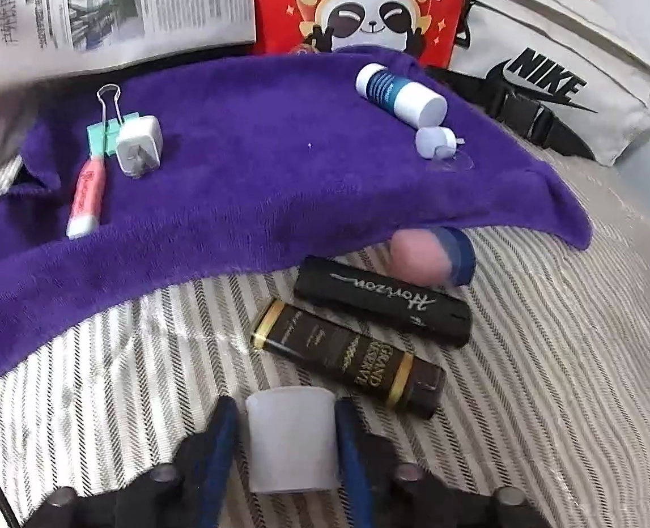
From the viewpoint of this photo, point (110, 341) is 127 millimetres away.
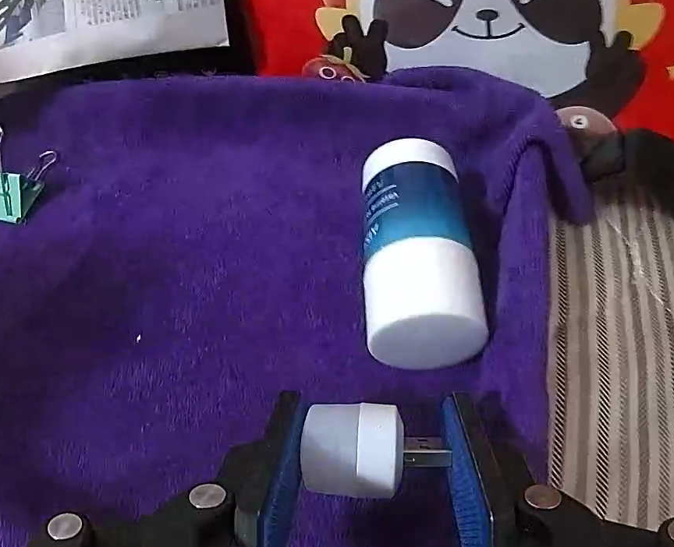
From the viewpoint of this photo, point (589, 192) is 194 millimetres away.
